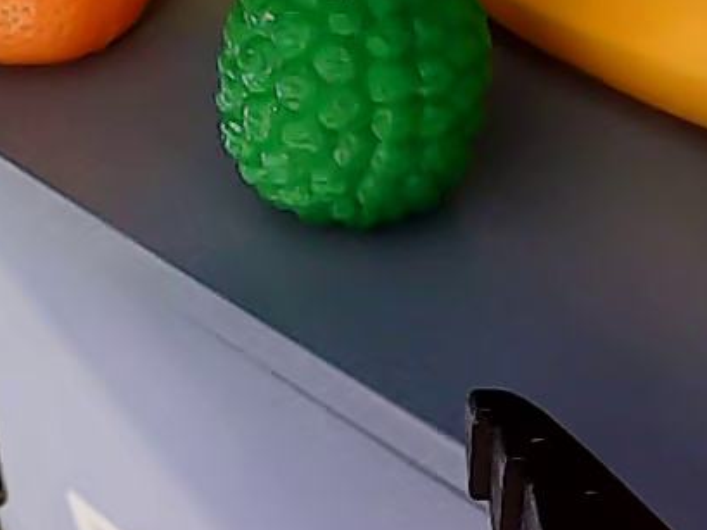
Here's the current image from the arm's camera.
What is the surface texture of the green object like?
Bumpy, with rounded nubs
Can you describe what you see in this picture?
A bumpy green object sits on a dark grey surface between a partly visible orange fruit-like object and a smooth yellow one, with a pale surface and a black gripper finger in the foreground.
Camera-to-point (471, 23) range in centimeters?
~16.2 cm
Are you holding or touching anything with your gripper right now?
No, the visible part of my gripper isn't holding or touching anything that I can see.
From where this photo was taken, how far away is point (389, 87) in centimeters?
~15.6 cm
I need to know: is point (564, 406) over 7 cm from the camera?
Yes
Distance from camera: which is greater, point (33, 113) or the spot located at (360, 85)?
Point (33, 113)
